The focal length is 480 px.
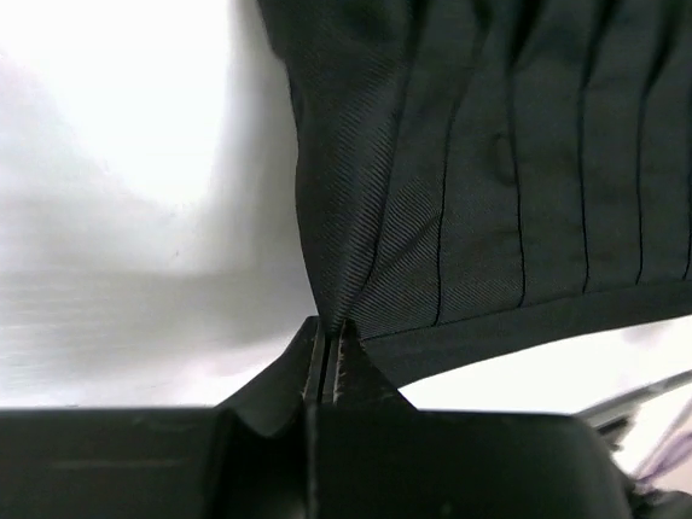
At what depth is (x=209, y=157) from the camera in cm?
15.1

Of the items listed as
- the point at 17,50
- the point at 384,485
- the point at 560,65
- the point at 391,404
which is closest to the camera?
the point at 384,485

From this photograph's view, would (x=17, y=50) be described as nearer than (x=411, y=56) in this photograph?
Yes

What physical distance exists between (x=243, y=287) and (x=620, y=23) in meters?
0.20

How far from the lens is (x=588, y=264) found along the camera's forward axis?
0.27 meters

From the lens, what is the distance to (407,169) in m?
0.18

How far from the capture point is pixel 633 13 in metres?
0.22

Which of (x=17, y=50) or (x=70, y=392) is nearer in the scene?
(x=17, y=50)

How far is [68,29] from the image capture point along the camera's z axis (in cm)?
11.8

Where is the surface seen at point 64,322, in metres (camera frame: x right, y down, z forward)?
(-0.092, 0.021, 0.154)

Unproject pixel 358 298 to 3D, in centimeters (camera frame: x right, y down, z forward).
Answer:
(0.5, 1.5, 17.7)

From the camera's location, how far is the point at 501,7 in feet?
0.59

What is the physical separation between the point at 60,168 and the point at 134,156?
0.77 inches

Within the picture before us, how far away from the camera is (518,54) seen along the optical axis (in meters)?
0.20

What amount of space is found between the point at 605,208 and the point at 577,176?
0.106 feet

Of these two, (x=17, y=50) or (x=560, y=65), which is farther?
(x=560, y=65)

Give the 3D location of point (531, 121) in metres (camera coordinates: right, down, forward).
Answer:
(0.084, -0.063, 0.215)

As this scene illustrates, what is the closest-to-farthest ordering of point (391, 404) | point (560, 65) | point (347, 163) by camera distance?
point (391, 404) → point (347, 163) → point (560, 65)

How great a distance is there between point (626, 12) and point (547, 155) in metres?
0.07

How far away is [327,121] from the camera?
15.2 centimetres

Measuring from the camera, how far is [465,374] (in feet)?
0.99

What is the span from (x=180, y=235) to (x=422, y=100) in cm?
10.0

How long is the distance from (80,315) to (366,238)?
0.10 metres
